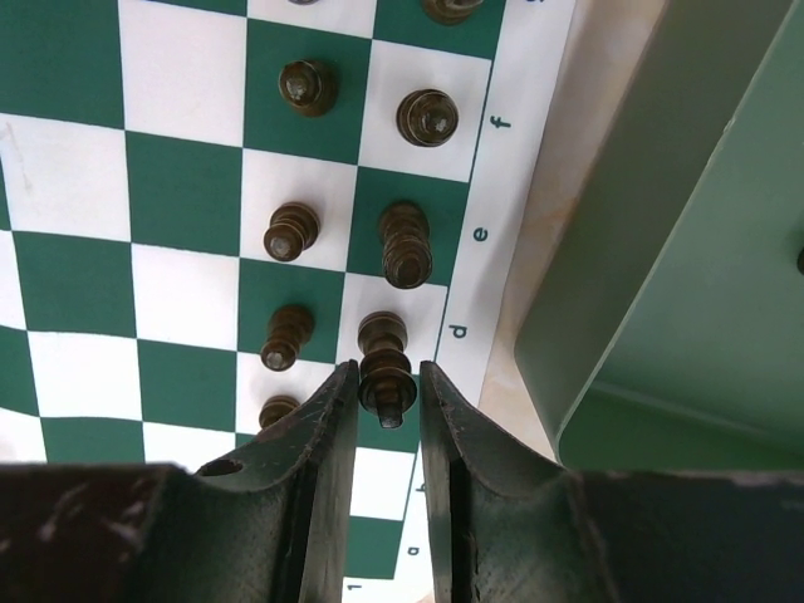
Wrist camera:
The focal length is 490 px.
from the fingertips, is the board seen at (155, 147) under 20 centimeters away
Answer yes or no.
yes

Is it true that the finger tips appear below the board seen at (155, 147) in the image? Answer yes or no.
yes

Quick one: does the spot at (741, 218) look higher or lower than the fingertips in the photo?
higher

